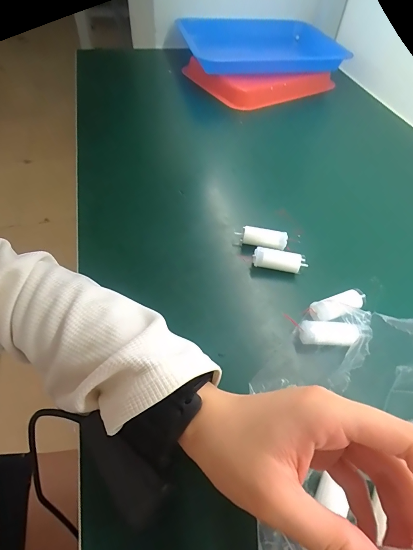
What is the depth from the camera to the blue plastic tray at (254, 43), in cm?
72.6
